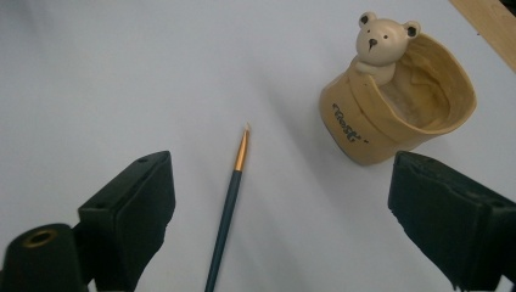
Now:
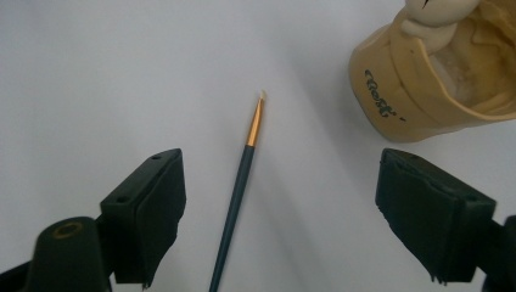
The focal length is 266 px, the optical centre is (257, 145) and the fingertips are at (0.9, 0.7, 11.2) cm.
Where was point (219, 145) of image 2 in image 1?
[209, 171]
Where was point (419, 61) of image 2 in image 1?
[371, 91]
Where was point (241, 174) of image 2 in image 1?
[230, 194]
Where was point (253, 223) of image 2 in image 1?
[242, 243]
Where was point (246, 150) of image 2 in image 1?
[234, 174]
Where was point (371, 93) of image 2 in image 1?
[339, 122]
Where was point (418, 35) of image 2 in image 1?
[368, 72]
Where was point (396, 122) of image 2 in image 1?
[361, 145]
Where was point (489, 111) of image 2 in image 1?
[431, 131]
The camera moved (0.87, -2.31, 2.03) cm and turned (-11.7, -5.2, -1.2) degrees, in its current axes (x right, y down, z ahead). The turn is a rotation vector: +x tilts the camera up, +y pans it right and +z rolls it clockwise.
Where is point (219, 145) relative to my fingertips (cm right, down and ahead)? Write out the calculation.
Match in image 1: (209, 171)
Lens distortion: small
With the camera's turn undone = (209, 171) rotated by (11.7, 5.2, 1.2) degrees = (234, 116)
Disparity in y = 116 - 145 = -29 px
Pixels from centre = 116 - 145 = -29 px
Depth = (focal length * move down - pixels from centre * move ahead) / disparity = (266 * (-2.31) - (-29) * 2.03) / (-29) = (-614.46 - (-58.87)) / (-29) = -555.59 / (-29) = 19.2 cm
Right of the camera = (x - centre x) * depth / focal length = (219 - 257) * 19.2 / 266 = -2.7 cm
Down from the camera = (y - centre y) * depth / focal length = (145 - 145) * 19.2 / 266 = 0.0 cm
From the fingertips = (right, down, depth) - fingertips = (-2.7, 0.0, 19.2) - (0.9, 0.7, 11.2) = (-3.6, -0.7, 8.0) cm
Between the fingers? no
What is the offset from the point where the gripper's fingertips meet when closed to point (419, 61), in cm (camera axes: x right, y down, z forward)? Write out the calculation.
Match in image 1: (371, 91)
Lens distortion: small
With the camera's turn undone = (371, 91) rotated by (11.7, 5.2, 1.2) degrees = (412, 30)
Disparity in y = 30 - 61 = -31 px
Pixels from centre = 30 - 145 = -115 px
Depth = (focal length * move down - pixels from centre * move ahead) / disparity = (266 * (-2.31) - (-115) * 2.03) / (-31) = (-614.46 - (-233.45)) / (-31) = -381.01 / (-31) = 12.3 cm
Right of the camera ~ 7.6 cm
Down from the camera ~ -4.0 cm
From the fingertips = (right, down, depth) - fingertips = (7.6, -4.0, 12.3) - (0.9, 0.7, 11.2) = (6.7, -4.7, 1.1) cm
Between the fingers? no
